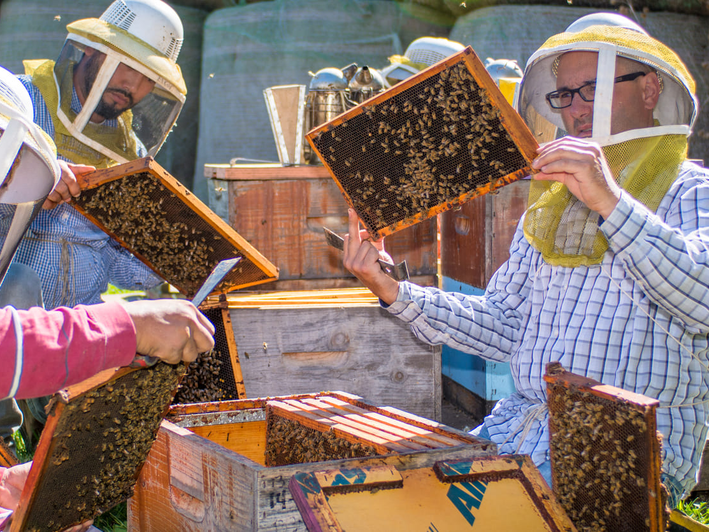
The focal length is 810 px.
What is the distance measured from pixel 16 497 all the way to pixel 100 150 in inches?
74.3

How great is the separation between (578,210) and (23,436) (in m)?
2.66

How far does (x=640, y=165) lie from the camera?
7.83ft

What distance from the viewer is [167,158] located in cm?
866

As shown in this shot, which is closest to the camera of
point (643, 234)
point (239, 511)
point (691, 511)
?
point (239, 511)

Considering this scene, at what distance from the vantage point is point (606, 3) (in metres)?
6.53

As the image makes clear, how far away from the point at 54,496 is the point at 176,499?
1.09 ft

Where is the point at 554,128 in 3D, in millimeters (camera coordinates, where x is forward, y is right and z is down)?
(3306, 786, -544)

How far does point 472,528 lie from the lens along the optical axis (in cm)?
170

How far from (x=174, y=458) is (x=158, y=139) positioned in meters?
2.32

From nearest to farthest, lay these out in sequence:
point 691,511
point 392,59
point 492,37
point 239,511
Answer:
point 239,511, point 691,511, point 392,59, point 492,37

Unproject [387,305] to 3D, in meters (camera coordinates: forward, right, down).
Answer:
(2.64, 0.10, 0.13)

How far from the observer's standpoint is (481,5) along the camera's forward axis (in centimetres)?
686

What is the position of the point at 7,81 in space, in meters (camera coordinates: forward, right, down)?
(1.78, -0.78, -0.42)

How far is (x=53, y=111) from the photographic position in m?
3.45

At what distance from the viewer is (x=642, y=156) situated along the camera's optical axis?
2393 millimetres

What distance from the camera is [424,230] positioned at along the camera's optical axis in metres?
3.76

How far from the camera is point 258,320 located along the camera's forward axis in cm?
316

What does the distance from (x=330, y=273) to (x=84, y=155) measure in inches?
48.9

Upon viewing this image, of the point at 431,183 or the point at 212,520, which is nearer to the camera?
the point at 212,520

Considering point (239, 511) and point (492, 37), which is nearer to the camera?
point (239, 511)

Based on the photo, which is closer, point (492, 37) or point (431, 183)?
point (431, 183)

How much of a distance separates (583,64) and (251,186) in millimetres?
1580
